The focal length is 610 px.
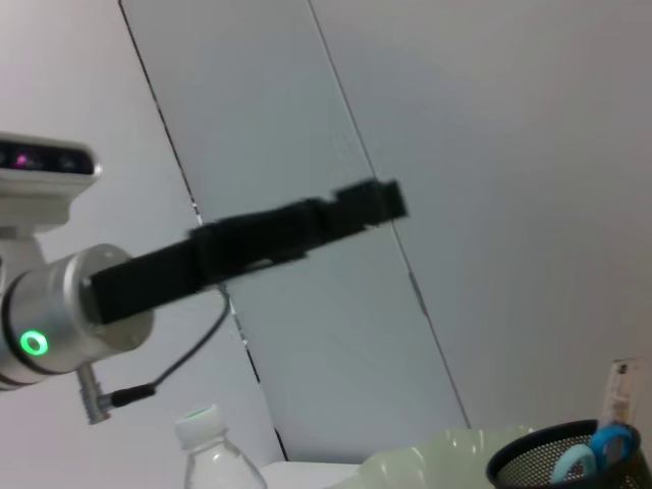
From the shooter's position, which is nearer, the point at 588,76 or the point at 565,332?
the point at 588,76

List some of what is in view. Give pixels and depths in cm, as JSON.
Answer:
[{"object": "ruler", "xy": [620, 389], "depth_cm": 31.4}]

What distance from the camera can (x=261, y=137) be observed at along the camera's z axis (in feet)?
2.533

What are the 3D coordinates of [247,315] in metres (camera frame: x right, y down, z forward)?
(-0.129, 0.105, 0.924)

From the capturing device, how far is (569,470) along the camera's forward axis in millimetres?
314

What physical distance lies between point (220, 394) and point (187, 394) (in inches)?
1.97

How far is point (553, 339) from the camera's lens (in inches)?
20.99

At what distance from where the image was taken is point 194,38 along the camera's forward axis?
83.0cm

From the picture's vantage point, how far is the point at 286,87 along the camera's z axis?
70.9 centimetres

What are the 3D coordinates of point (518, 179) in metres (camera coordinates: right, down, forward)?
(0.154, -0.055, 0.516)

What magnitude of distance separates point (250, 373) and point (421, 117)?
53.1 centimetres

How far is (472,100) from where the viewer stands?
0.528 m

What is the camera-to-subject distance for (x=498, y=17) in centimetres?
49.0

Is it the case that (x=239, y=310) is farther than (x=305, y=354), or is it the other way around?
(x=239, y=310)

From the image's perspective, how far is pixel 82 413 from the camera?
31.62 inches

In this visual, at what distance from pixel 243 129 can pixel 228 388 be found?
386mm

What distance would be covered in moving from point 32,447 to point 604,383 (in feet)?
2.158

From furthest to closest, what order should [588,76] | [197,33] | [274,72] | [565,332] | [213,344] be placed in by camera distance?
[213,344], [197,33], [274,72], [565,332], [588,76]
